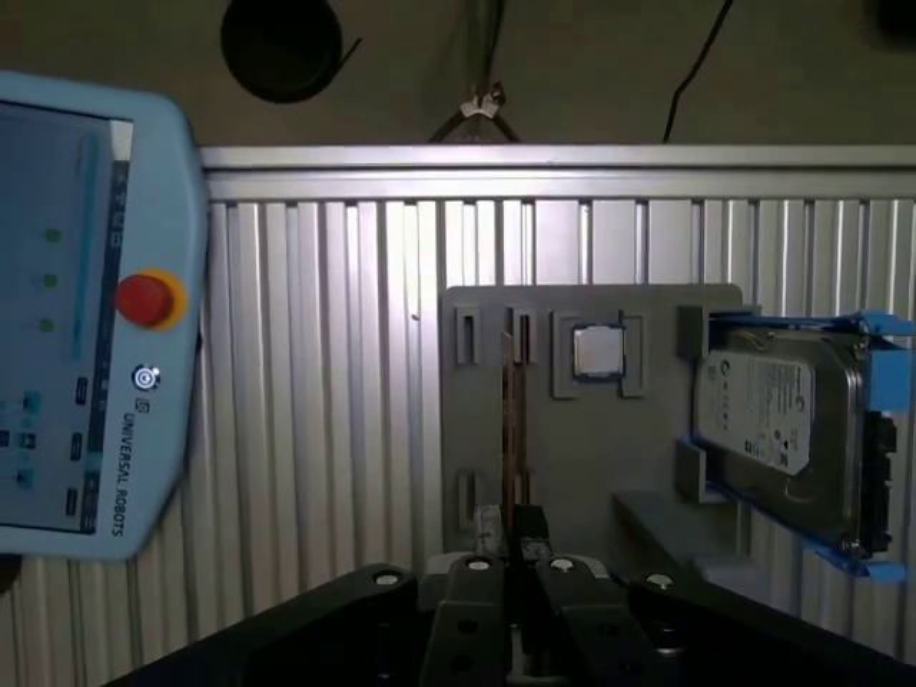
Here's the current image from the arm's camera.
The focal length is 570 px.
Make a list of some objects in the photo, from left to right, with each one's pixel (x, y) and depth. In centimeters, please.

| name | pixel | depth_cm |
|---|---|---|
| black round object | [278, 50] | 111.6 |
| silver CPU chip | [597, 349] | 37.2 |
| silver hard drive | [785, 428] | 28.9 |

